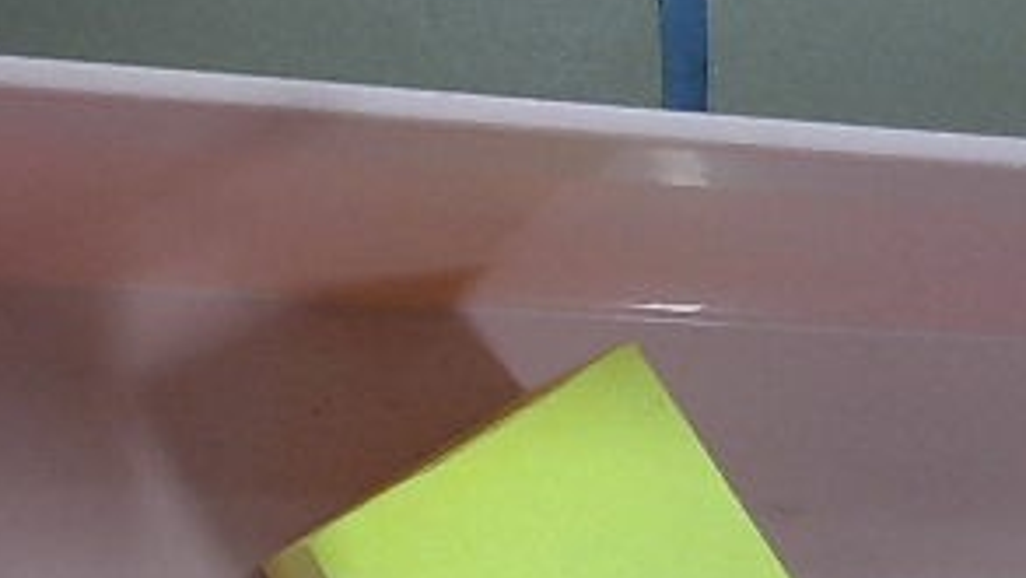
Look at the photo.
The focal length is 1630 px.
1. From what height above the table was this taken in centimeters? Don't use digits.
thirty centimetres
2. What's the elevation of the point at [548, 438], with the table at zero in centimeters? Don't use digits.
six centimetres
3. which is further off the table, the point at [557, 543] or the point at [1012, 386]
the point at [557, 543]
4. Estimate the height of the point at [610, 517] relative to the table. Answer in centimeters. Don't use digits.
six centimetres
